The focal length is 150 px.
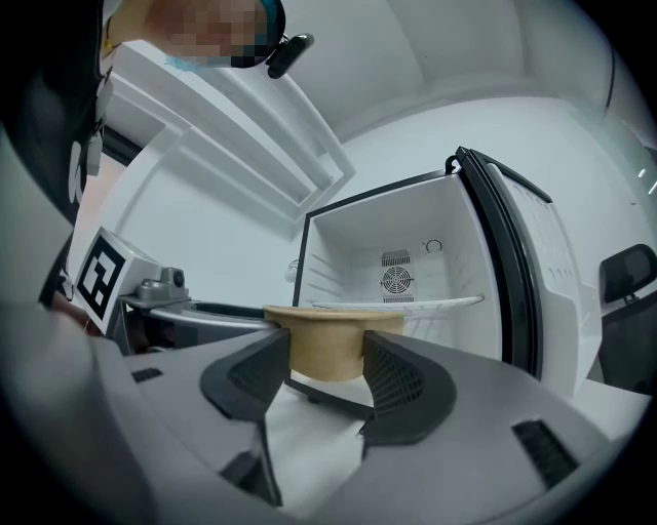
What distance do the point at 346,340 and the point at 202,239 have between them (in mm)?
847

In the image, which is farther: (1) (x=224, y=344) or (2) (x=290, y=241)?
(2) (x=290, y=241)

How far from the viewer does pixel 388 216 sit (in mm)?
393

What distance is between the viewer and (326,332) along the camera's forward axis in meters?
0.10

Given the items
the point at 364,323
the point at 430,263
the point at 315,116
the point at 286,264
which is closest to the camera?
the point at 364,323

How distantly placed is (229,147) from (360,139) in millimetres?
1054

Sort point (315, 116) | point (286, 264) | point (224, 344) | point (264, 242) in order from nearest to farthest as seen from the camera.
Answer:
point (224, 344) < point (315, 116) < point (264, 242) < point (286, 264)

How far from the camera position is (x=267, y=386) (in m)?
0.08

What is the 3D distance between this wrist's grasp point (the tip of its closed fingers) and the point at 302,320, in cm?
1.4

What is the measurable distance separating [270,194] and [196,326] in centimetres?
113.7

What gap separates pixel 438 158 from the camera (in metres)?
0.66

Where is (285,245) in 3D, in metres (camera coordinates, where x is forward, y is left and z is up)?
(1.083, 0.308, 0.083)

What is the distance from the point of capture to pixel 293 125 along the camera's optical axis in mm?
1169

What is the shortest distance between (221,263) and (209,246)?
10.1cm

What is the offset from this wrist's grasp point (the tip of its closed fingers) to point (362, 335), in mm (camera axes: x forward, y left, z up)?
(1, -33, -7)

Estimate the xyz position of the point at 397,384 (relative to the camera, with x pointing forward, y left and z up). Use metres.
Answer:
(0.067, -0.038, -0.070)

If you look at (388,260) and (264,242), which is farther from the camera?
(264,242)

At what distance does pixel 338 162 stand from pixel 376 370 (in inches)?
43.23

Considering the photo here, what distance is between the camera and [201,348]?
0.06 metres

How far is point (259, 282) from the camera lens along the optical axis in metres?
0.86

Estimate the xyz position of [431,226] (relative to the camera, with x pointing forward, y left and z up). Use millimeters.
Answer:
(398, -299, 90)

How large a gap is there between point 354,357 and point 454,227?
384 millimetres

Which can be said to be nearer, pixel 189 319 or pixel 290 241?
pixel 189 319

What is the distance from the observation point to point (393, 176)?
2.593 ft

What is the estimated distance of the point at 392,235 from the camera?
18.60 inches

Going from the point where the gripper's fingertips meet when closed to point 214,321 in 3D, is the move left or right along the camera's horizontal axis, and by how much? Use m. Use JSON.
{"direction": "left", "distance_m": 0.067}

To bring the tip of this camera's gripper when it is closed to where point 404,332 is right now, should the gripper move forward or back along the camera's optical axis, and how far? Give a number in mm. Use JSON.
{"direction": "forward", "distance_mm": 275}
